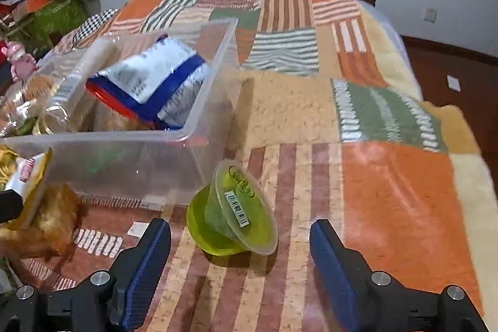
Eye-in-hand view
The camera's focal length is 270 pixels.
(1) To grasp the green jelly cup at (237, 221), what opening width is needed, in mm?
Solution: 47 millimetres wide.
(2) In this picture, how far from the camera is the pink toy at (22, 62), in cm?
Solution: Looks like 82.5 centimetres.
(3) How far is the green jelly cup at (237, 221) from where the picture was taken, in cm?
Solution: 13.2 centimetres or so.
